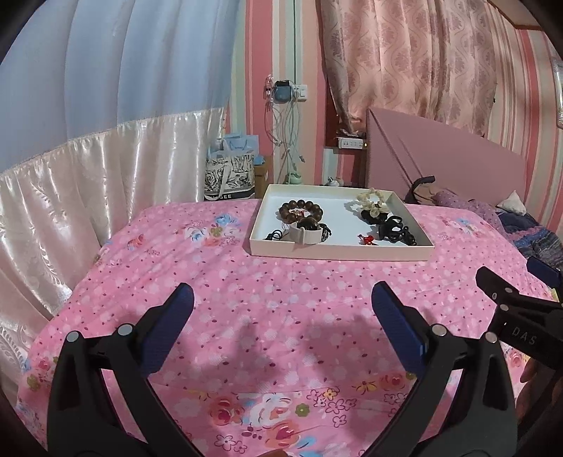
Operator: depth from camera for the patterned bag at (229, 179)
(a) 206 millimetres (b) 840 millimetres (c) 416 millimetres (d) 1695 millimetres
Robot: b
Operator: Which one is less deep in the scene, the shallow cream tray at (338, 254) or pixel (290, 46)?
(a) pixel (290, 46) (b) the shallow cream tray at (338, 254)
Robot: b
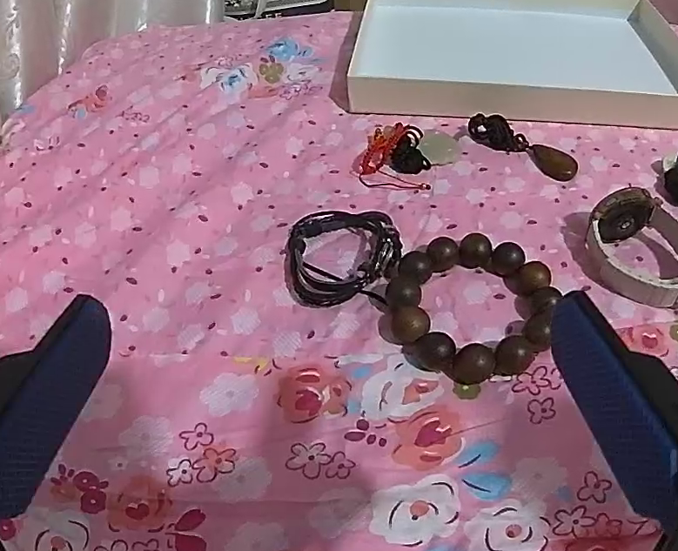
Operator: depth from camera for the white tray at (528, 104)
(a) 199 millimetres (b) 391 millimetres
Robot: b
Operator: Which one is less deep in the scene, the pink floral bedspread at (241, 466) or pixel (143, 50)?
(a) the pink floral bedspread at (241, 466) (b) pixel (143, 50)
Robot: a
